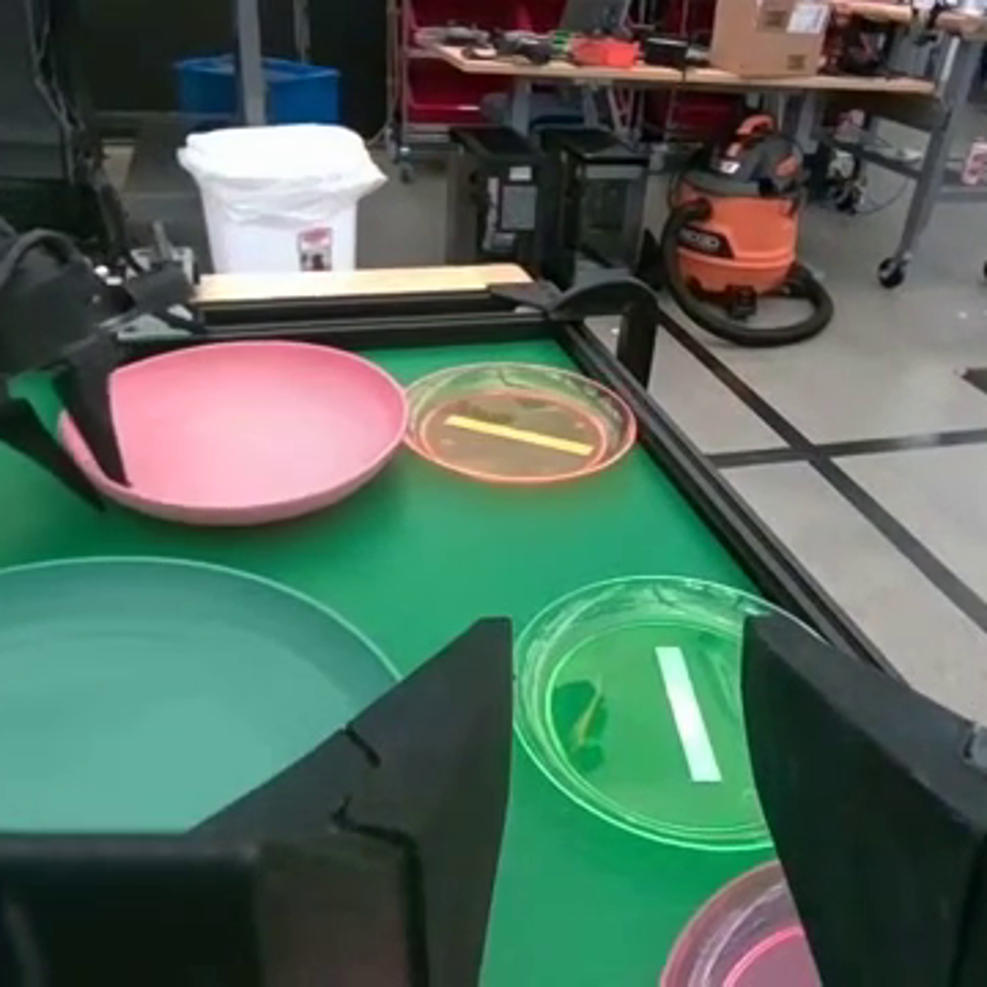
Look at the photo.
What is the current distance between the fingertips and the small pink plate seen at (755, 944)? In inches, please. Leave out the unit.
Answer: 9.5
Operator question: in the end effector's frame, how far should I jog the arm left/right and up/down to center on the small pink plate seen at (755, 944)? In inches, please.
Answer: 2.5 right, then 7.5 down
